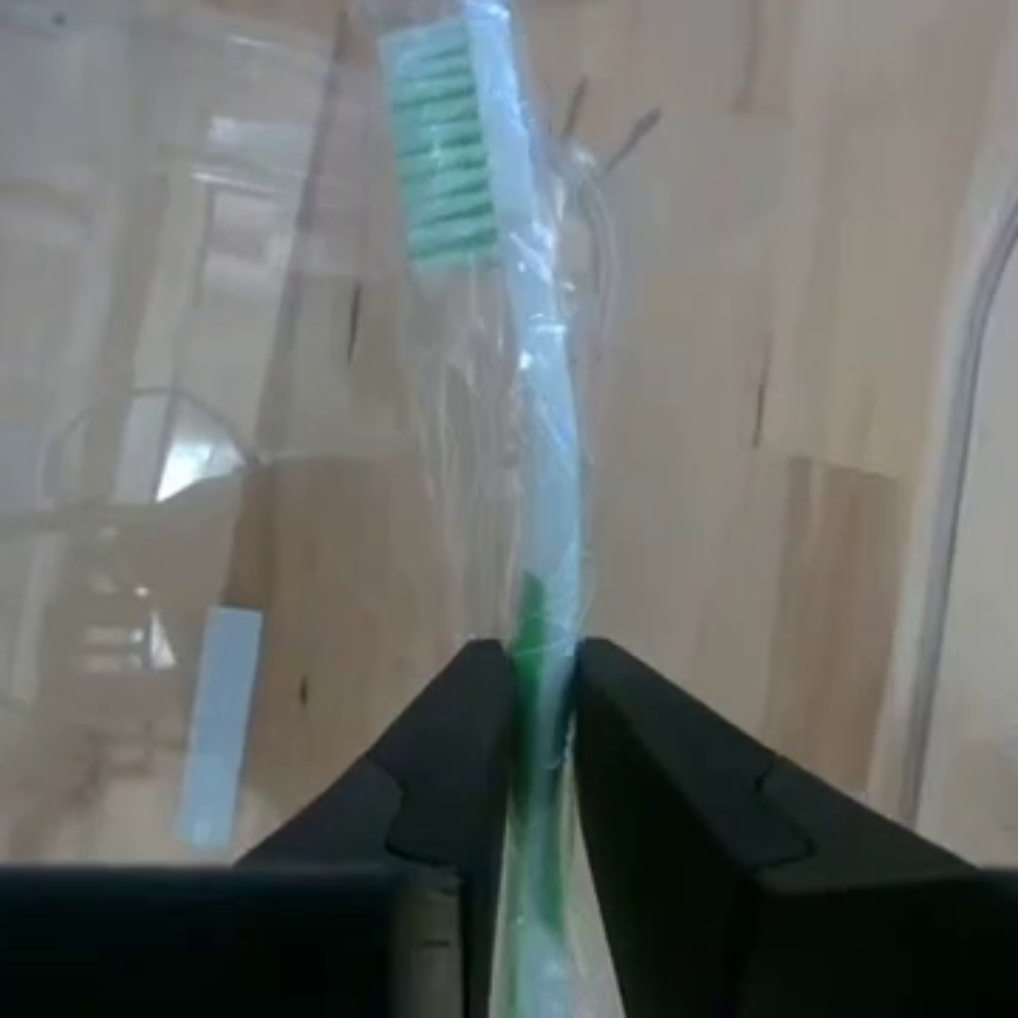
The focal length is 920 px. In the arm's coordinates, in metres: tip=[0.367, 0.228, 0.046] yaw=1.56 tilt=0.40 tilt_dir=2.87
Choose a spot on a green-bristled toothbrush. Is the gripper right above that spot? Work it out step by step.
Green-bristled toothbrush: at (465, 137)
Where the gripper would land: (486, 632)
Error right in the image ≈ -0.008 m
Error up in the image ≈ 0.075 m
Image right, in the arm's axes = (cos(yaw), sin(yaw)) = (cos(1.56), sin(1.56)) = (0.011, 1.000)
Image up, in the arm's axes = (-sin(yaw), cos(yaw)) = (-1.000, 0.011)
Move = error right × image right + error up × image up = -0.008 × (0.011, 1.000) + 0.075 × (-1.000, 0.011) = (-0.075, -0.007) m
Target = tip + move = (0.367, 0.228) + (-0.075, -0.007) = (0.292, 0.221) m
Length of the move = √((-0.075)² + (-0.007)²) = 0.075 m
Lined up (within 0.02 m)? 0.075 ≥ 0.02, so no
